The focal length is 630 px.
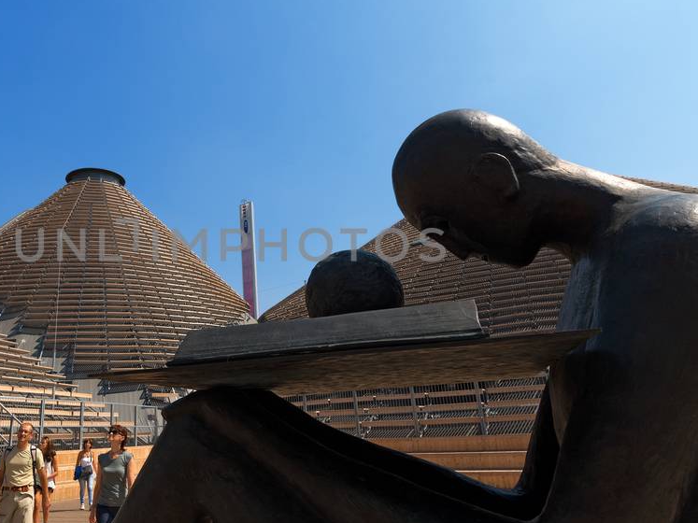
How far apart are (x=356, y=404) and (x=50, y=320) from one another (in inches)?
800

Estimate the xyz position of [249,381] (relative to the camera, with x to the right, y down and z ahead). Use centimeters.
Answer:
(-17, 20, 105)

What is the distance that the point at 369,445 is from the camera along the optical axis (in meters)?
1.19

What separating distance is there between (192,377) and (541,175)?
27.5 inches

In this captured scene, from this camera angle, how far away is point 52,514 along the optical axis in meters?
9.16

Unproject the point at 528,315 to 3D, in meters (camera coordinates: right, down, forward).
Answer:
(5.29, 1.65, 21.22)

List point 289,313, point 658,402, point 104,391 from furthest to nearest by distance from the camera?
1. point 289,313
2. point 104,391
3. point 658,402

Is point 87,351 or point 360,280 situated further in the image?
point 87,351

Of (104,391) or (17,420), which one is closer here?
(17,420)

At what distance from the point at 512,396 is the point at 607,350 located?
48.4 ft

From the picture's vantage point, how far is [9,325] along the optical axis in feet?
88.3

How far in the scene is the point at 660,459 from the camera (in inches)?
33.8

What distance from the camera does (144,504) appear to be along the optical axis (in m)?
1.00

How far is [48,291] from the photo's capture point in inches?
1160

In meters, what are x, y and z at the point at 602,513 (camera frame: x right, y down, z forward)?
(0.29, 0.30, 0.85)

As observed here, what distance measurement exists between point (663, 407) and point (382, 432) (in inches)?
526

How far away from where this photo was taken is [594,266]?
108 cm

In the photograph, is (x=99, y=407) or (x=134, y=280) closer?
(x=99, y=407)

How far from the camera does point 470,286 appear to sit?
24.8 meters

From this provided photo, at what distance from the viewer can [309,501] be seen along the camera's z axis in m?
0.97

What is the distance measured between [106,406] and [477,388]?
34.0ft

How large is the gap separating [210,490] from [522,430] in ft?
39.0

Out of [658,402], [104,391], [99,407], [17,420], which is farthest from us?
[104,391]
